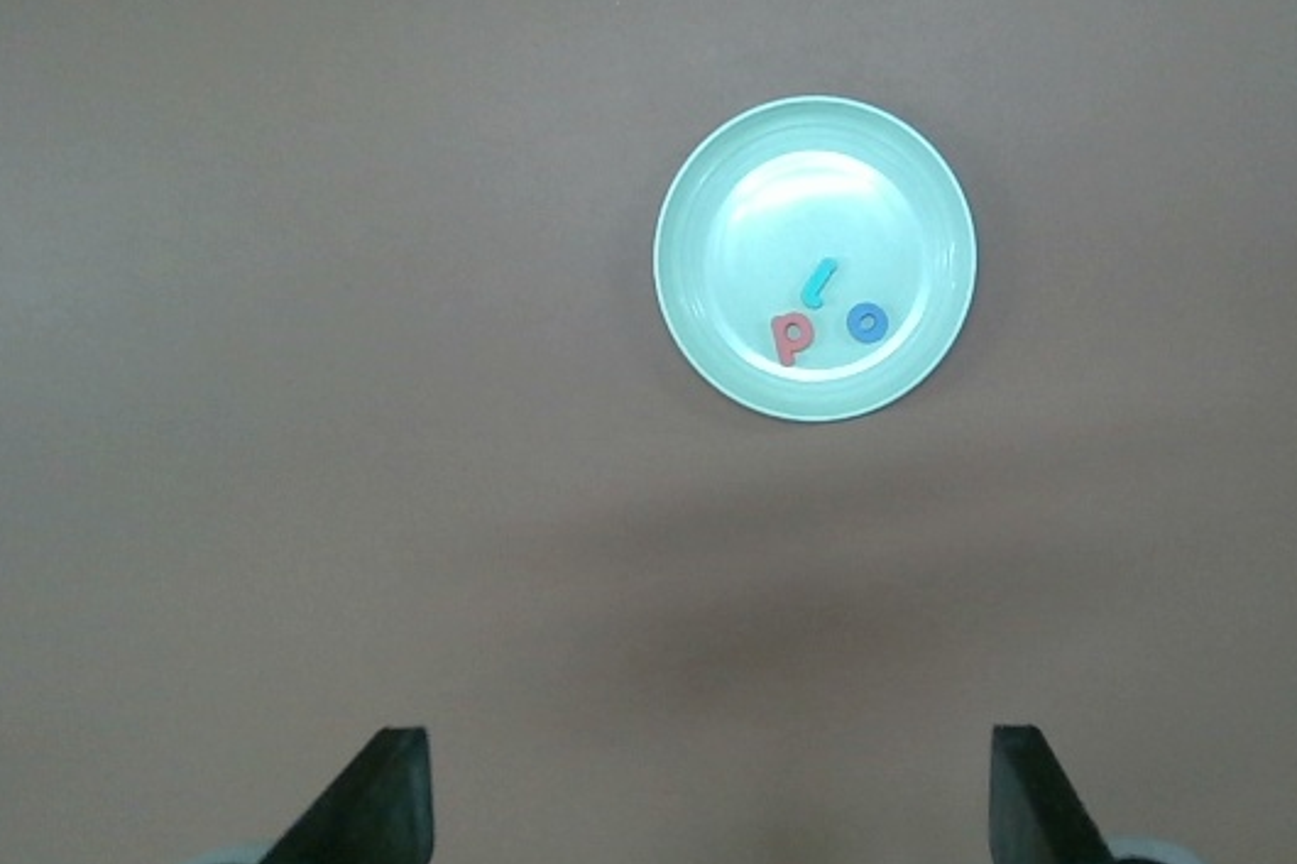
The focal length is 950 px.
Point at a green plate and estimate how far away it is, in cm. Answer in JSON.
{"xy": [813, 194], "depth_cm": 59.6}
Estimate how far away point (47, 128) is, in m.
0.602
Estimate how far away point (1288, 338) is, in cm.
60.9
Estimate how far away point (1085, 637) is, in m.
0.638
